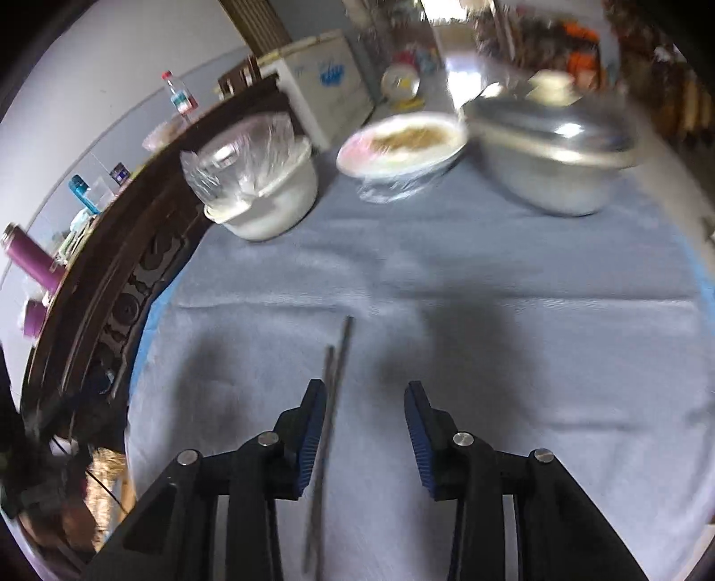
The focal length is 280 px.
Would the spot at pixel [244, 241] be more than 20 in from the camera in this shot? Answer in JSON. Answer: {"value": false}
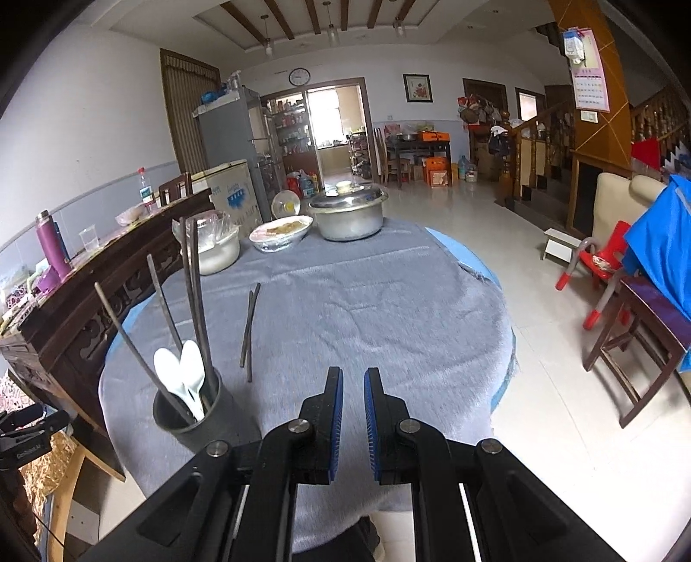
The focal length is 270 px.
Would the spot at pixel [235, 198] be more than 200 in from the camera in this shot? Answer in JSON. Answer: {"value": false}
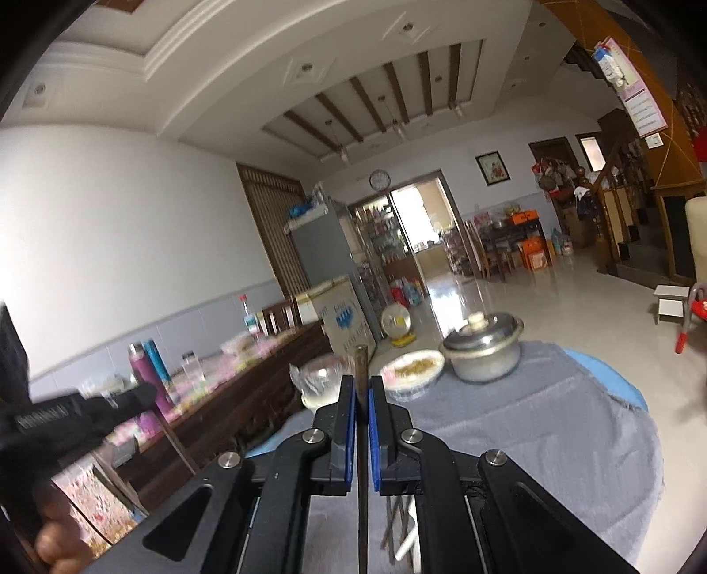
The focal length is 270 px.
Would the spot at pixel [473, 240] be more than 400 in from the camera in this shot? Answer in JSON. Answer: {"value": false}
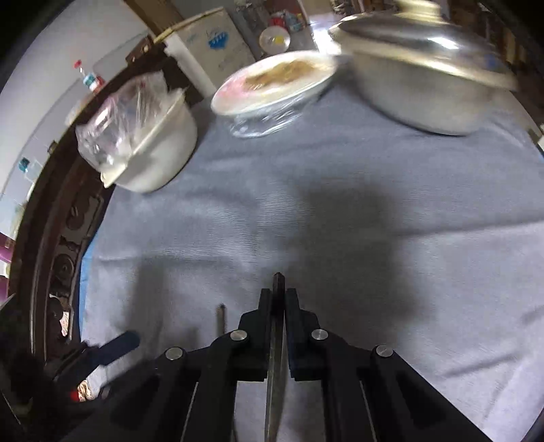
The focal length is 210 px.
Would the spot at pixel [403, 158] be more than 9 in from the camera in this shot? Answer in JSON. Answer: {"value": false}
